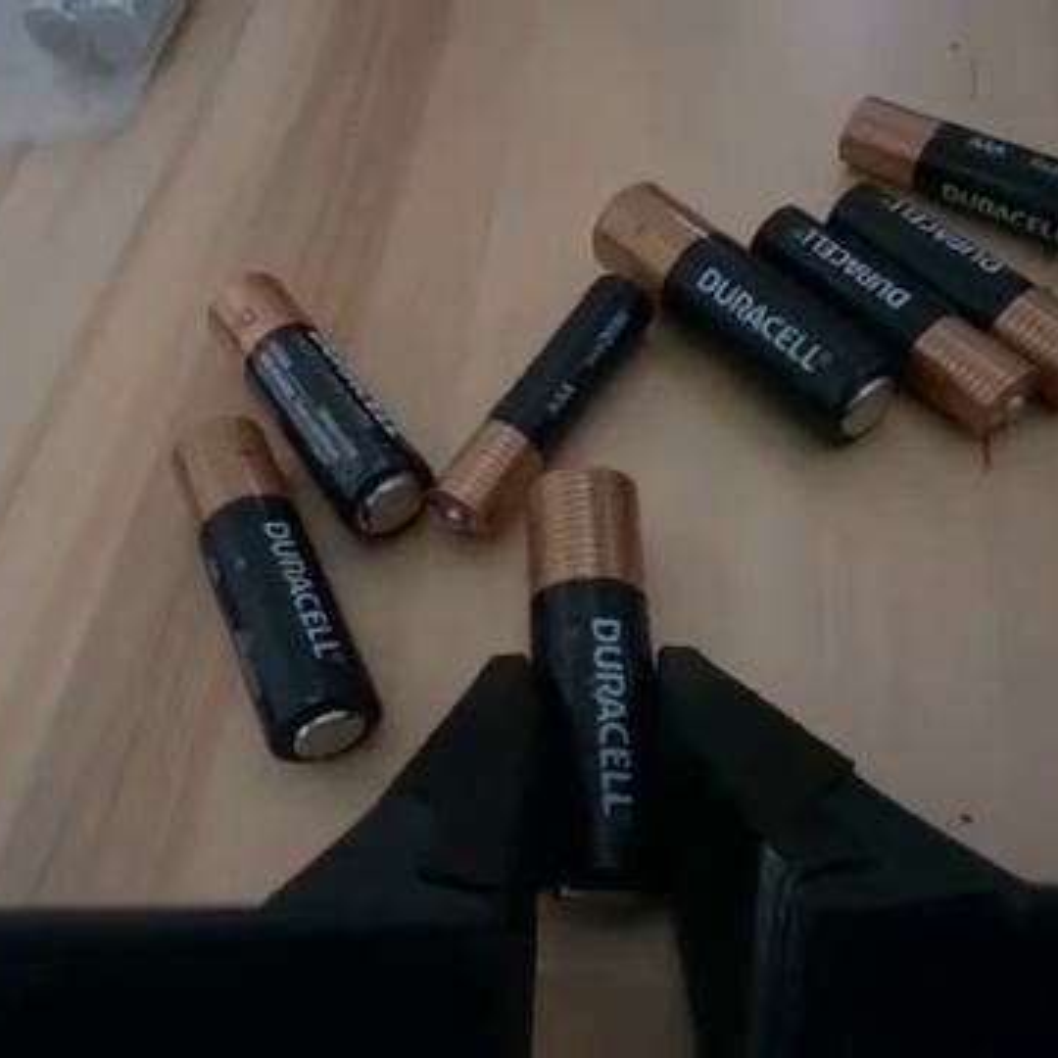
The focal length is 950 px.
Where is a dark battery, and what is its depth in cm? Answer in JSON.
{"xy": [765, 321], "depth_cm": 12.0}
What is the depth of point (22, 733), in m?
0.125
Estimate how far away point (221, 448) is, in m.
0.131
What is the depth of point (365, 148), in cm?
16.9
